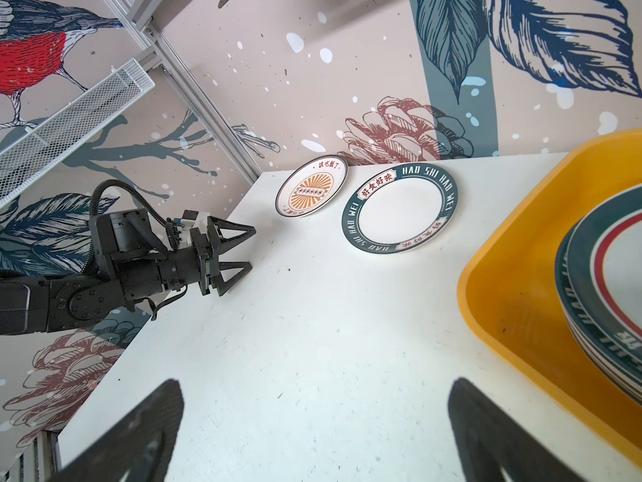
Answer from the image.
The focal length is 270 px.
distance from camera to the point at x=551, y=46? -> about 310 mm
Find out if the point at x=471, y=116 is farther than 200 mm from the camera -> yep
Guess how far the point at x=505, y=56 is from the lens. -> about 337 mm
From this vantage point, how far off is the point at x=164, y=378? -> about 468 mm
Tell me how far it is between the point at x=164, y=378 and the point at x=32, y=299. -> about 245 mm
